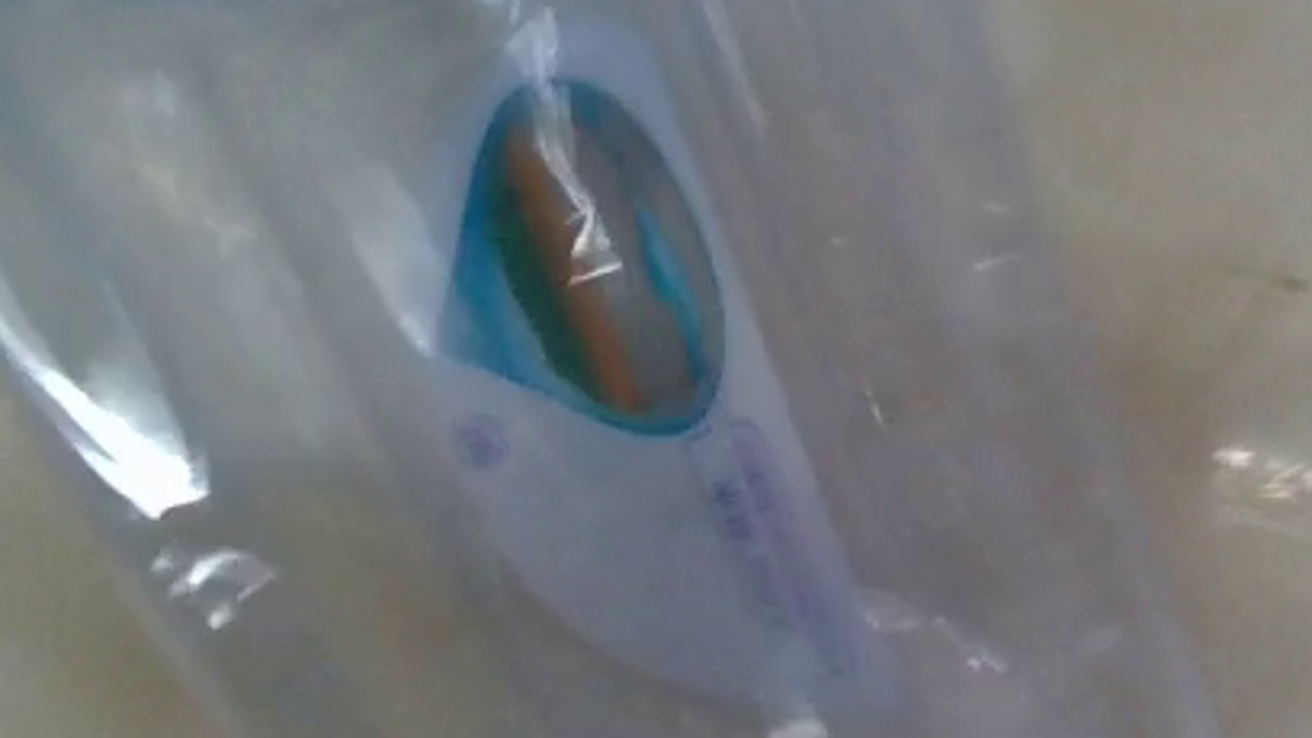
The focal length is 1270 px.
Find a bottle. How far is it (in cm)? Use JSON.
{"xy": [457, 174], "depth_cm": 9.9}
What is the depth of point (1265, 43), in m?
0.10
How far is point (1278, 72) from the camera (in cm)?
10.6
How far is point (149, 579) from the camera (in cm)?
10.6
